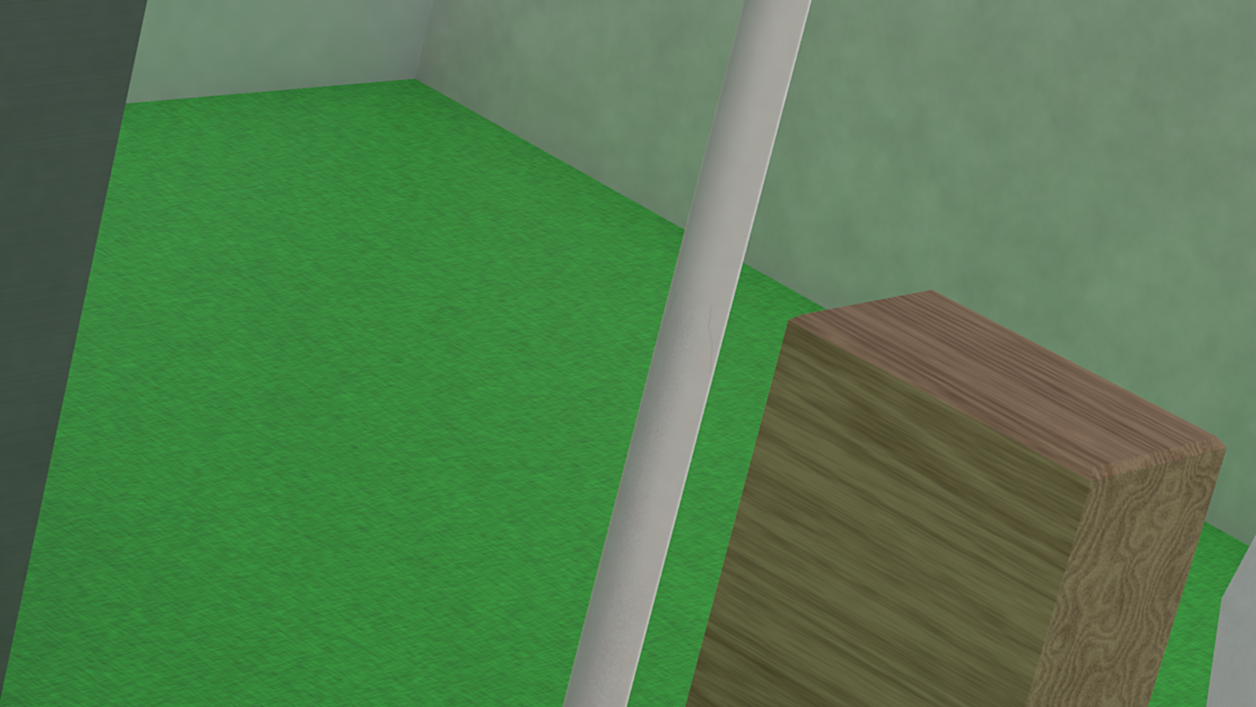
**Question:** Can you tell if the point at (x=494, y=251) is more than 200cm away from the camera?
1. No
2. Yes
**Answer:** 2

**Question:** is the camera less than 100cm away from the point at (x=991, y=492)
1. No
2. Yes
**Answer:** 1

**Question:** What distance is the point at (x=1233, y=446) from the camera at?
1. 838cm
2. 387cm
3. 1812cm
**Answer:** 2

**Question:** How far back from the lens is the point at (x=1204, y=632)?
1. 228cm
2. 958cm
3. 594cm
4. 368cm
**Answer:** 4

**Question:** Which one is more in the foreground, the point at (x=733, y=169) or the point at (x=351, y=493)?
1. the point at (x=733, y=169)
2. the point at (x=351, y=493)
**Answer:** 1

